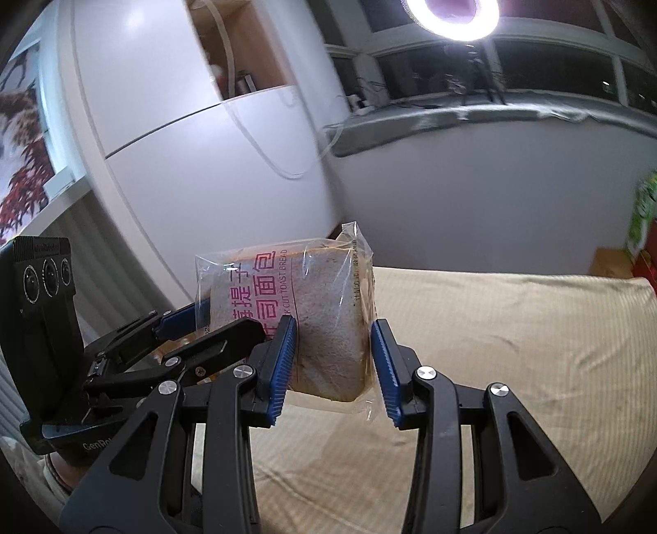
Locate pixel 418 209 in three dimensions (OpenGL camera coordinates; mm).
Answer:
(285, 162, -762)

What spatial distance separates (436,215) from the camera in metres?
0.740

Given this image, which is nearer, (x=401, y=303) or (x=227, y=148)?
(x=401, y=303)

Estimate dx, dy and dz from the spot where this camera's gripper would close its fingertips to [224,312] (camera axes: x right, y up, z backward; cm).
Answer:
(-6.0, 0.7, -0.2)

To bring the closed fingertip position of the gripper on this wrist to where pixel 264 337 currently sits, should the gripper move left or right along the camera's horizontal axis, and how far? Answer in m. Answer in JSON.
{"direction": "left", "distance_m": 0.032}

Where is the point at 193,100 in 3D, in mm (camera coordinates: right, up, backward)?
(-293, 344, -407)

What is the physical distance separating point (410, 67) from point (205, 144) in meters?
1.195

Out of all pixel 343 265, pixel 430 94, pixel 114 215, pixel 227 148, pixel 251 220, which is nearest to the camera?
pixel 343 265

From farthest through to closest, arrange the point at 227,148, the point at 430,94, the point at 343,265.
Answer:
the point at 430,94, the point at 227,148, the point at 343,265

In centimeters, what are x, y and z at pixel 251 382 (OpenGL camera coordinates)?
(-2.5, -3.9, -7.1)

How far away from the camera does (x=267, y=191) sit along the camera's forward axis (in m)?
0.623

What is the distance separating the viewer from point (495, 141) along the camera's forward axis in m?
0.506

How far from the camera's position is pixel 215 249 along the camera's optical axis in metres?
0.505

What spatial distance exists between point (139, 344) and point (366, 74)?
148.7 cm

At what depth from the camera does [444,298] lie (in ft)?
1.035

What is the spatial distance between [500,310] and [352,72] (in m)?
1.332

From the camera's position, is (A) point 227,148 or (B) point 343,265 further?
(A) point 227,148

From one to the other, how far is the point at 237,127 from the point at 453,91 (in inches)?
23.02

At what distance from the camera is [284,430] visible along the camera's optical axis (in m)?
0.236

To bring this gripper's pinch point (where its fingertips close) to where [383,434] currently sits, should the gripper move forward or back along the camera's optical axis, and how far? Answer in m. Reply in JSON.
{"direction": "forward", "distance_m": 0.074}

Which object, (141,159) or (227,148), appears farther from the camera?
(227,148)

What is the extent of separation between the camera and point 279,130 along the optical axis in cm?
63.4

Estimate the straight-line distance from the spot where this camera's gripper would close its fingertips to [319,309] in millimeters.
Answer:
25

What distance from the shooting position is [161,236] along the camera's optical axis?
15.64 inches

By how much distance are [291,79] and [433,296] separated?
74.9 cm

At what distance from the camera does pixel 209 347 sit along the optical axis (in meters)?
0.096

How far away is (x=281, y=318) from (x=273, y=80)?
2.729 feet
